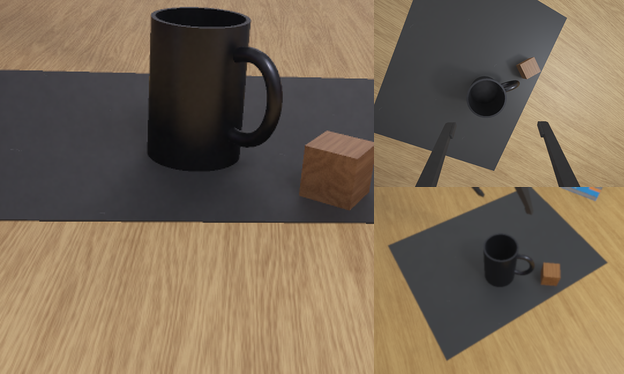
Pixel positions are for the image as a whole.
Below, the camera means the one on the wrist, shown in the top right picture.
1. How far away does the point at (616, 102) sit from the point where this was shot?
15.2 inches
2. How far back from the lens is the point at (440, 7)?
11.5 inches
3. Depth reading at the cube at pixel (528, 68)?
11.9 inches
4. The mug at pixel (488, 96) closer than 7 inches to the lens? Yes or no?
no
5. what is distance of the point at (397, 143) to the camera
12.8 inches
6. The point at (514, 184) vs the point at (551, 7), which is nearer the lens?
the point at (551, 7)
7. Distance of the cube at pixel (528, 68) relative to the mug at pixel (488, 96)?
4.3 inches
